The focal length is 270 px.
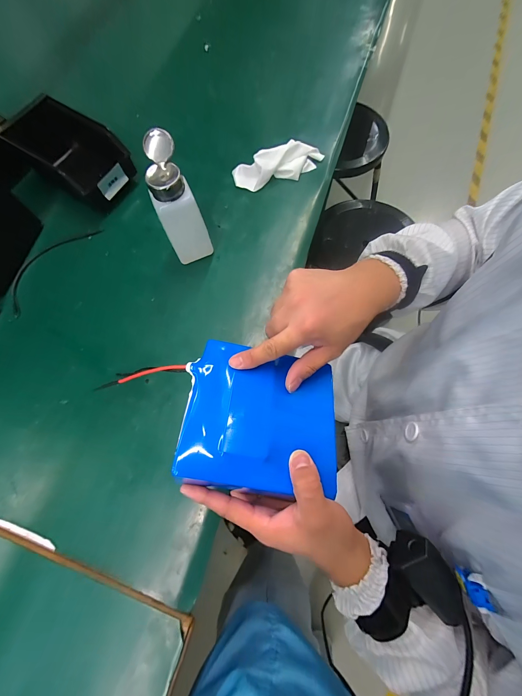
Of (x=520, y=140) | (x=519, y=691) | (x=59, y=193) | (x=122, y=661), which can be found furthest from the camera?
(x=520, y=140)

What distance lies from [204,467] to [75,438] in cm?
21.9

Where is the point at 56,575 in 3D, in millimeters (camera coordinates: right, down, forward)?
(-234, 260, 307)

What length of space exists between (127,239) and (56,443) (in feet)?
1.011

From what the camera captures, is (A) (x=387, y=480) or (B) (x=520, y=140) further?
(B) (x=520, y=140)

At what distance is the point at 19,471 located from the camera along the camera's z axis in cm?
33.0

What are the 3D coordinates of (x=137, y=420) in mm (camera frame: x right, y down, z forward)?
(-160, 93, 347)

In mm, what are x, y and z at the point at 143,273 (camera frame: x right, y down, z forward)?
(-178, -112, 407)

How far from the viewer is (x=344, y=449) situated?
1.485 feet

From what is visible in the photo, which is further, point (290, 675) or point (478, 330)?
point (290, 675)

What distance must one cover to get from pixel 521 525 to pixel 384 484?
15.0 centimetres

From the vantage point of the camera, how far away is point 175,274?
40.5 centimetres

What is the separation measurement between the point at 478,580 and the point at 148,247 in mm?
524

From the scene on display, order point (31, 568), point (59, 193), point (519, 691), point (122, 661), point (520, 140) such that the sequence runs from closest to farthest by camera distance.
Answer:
point (519, 691) → point (122, 661) → point (31, 568) → point (59, 193) → point (520, 140)

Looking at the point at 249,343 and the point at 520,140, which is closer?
the point at 249,343

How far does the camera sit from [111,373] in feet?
1.191

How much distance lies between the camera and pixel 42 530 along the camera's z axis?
309 mm

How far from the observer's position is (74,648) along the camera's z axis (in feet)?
0.900

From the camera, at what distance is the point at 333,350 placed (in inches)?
10.28

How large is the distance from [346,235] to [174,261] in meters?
0.518

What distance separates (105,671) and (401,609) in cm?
29.7

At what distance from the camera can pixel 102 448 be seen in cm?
33.8

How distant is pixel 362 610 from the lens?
219mm
